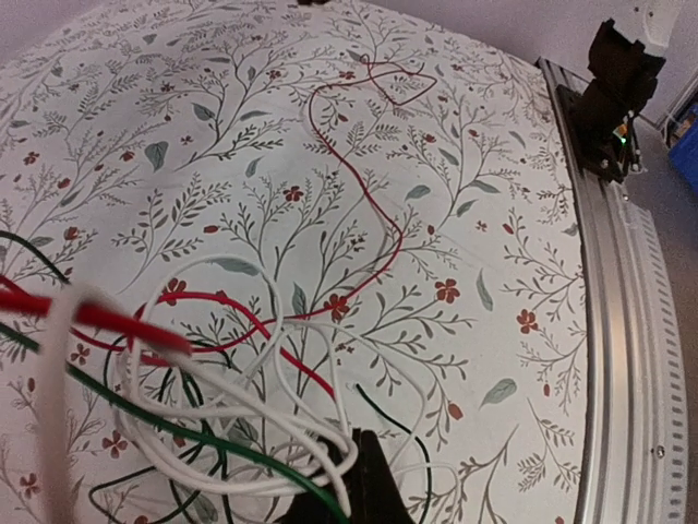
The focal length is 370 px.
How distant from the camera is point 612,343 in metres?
0.234

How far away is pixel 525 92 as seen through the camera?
426mm

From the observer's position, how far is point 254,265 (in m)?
0.219

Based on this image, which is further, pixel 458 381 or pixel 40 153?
pixel 40 153

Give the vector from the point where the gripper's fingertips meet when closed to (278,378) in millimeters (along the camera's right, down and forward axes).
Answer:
(-36, 12, 92)

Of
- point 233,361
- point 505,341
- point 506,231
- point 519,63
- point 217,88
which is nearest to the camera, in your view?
point 233,361

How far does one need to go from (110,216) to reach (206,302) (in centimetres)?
9.8

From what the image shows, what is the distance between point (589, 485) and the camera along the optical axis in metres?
0.173

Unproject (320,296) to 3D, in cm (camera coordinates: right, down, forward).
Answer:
(-1.5, 2.3, 21.6)

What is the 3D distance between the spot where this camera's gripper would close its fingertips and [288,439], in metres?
0.090

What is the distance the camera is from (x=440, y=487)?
0.167 metres

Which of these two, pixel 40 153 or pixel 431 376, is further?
pixel 40 153

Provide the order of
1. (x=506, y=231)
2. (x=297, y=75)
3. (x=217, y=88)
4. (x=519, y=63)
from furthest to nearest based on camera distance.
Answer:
(x=519, y=63) → (x=297, y=75) → (x=217, y=88) → (x=506, y=231)

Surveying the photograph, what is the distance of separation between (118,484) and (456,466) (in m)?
0.177

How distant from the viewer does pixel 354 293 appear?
222mm

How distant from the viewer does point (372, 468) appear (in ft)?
0.234

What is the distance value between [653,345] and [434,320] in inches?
8.54

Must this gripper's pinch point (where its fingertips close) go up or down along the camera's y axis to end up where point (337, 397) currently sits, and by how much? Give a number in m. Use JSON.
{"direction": "down", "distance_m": 0.022}

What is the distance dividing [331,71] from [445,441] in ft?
1.137

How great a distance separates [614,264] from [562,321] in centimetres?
10.7

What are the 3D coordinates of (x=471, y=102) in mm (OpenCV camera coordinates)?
(140, -173, 375)

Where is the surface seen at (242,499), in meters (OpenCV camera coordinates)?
(-0.050, 0.117, 0.149)

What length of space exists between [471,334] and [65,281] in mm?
258

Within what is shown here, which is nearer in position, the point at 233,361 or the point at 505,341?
the point at 233,361

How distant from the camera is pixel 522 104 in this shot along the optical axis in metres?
0.404

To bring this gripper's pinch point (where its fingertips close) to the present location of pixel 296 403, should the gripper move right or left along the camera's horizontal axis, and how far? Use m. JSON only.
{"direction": "left", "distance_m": 0.026}

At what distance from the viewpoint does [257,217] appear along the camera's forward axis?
9.39 inches
